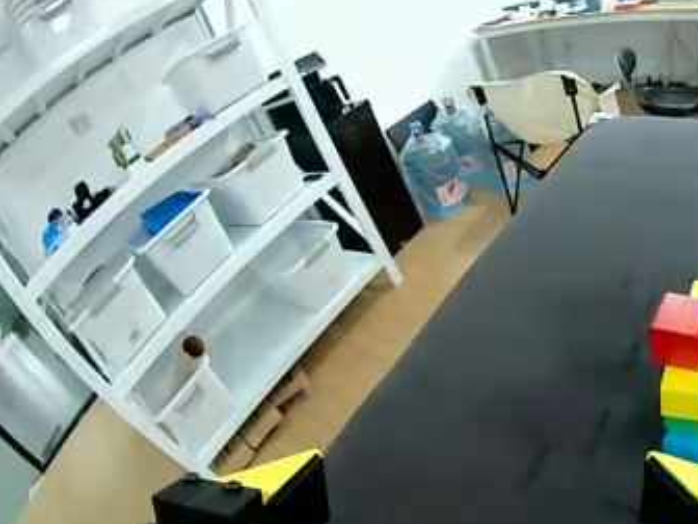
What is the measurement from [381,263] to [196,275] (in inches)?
30.02

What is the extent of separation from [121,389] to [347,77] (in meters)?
1.718

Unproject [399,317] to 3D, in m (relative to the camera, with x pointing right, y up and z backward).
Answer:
(0.192, -0.209, -1.651)

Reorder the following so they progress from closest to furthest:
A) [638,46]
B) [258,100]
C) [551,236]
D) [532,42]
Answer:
1. [551,236]
2. [258,100]
3. [638,46]
4. [532,42]

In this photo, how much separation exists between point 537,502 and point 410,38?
2464 millimetres

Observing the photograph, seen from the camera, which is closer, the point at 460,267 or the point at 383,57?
the point at 460,267

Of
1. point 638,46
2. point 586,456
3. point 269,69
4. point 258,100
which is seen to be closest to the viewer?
point 586,456

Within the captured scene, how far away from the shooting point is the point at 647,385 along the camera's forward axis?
0.884 feet

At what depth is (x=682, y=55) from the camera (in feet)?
6.451

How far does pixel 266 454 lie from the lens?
1429 millimetres

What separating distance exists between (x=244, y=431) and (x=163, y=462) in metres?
0.548

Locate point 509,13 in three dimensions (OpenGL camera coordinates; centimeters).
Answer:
(90.6, 163.1, -236.3)

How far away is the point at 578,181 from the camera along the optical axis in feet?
1.757

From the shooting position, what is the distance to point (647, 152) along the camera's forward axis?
0.515 metres

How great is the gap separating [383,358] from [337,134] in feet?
2.996

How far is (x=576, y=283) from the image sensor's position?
0.393m

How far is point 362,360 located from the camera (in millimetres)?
1562

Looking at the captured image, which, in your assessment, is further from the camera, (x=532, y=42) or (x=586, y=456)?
(x=532, y=42)

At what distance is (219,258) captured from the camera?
1387 millimetres

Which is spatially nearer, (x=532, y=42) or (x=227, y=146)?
(x=227, y=146)

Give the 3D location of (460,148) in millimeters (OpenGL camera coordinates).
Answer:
(520, 559, -2043)

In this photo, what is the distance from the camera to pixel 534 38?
2.726 m

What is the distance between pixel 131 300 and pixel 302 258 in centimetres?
68.4
